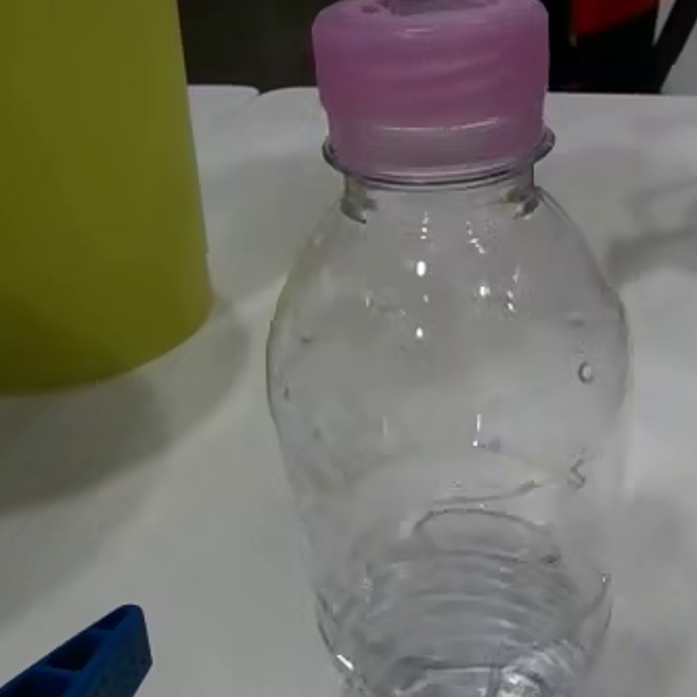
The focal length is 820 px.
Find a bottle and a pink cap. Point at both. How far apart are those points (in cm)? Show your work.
Bottle: pixel (446, 384), depth ≈ 12.1 cm
Pink cap: pixel (430, 82), depth ≈ 10.4 cm
Offset across the image ≈ 3.8 cm
Depth offset = 12.1 - 10.4 = 1.7 cm
Total distance = √(offset across the image² + depth offset²) = √(3.8² + 1.7²) = 4.2 cm
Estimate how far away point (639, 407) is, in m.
0.393
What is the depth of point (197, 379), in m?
0.429
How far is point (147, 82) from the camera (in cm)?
38.3
